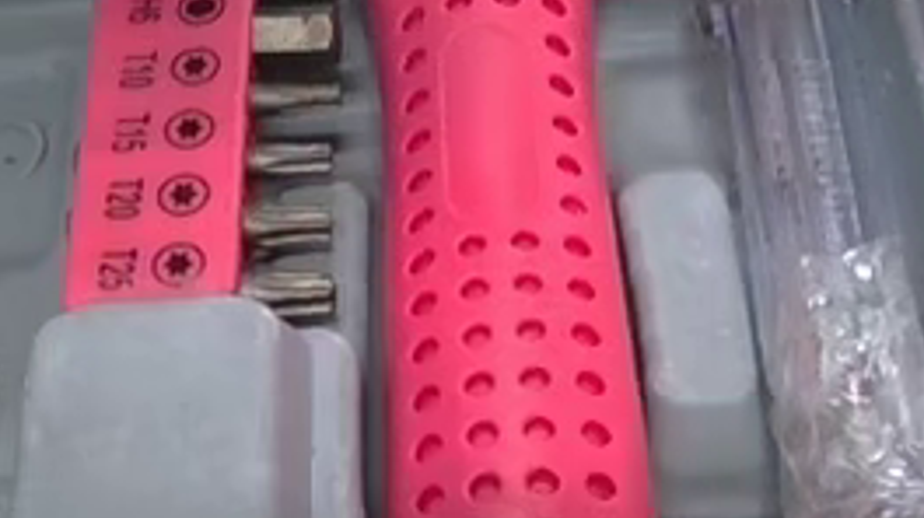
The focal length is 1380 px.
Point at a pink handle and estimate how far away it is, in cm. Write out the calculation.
Location: (516, 414)
Endpoints: (390, 260), (617, 242)
Apparent span = √((617 − 390)² + (260 − 242)²) = 228 px
Real span ≈ 2.0 cm
Distance = focal length × real span / apparent span = 1380 × 2.0 / 228 = 12.1 cm
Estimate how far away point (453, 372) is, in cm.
11.6
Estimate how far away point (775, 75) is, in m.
0.13
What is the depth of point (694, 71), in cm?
13.8
